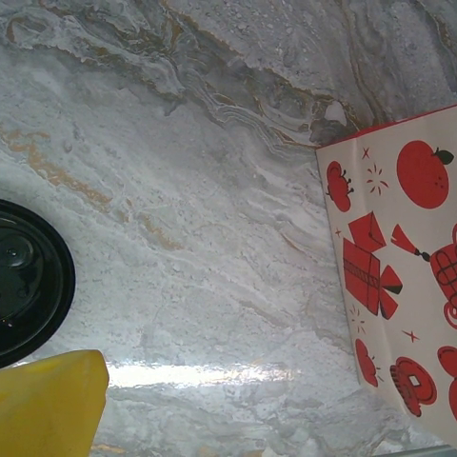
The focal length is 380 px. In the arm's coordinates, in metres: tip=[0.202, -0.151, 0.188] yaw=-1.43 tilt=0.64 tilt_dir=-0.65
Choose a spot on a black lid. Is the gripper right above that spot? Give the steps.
Black lid: pixel (26, 273)
Where the gripper would land: (166, 278)
Error right in the image: about -0.078 m
Error up in the image: about 0.009 m
Image right, in the arm's axes = (cos(yaw), sin(yaw)) = (cos(-1.43), sin(-1.43)) = (0.140, -0.990)
Image up, in the arm's axes = (-sin(yaw), cos(yaw)) = (0.990, 0.140)
Move = error right * image right + error up * image up = -0.078 * (0.140, -0.990) + 0.009 * (0.990, 0.140) = (-0.002, 0.078) m
New position = tip + move = (0.202, -0.151) + (-0.002, 0.078) = (0.200, -0.073) m
Length of the move = sqrt((-0.002)^2 + 0.078^2) = 0.078 m
Lined up (within 0.02 m)? 0.078 >= 0.02, so no
